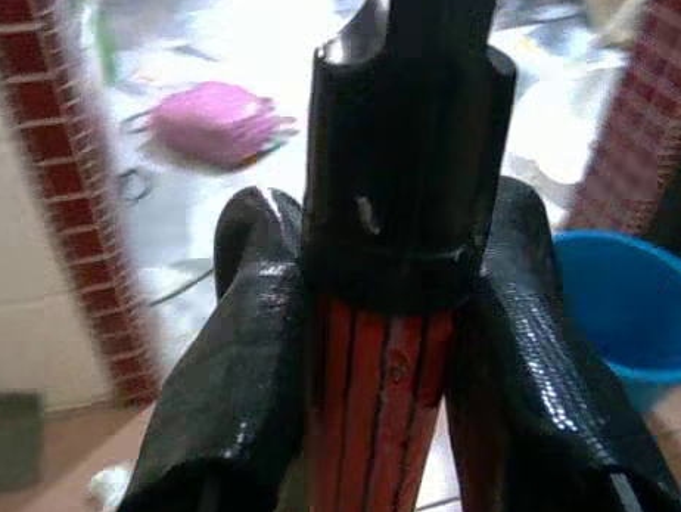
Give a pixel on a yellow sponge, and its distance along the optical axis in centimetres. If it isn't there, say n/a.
n/a

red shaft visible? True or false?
true

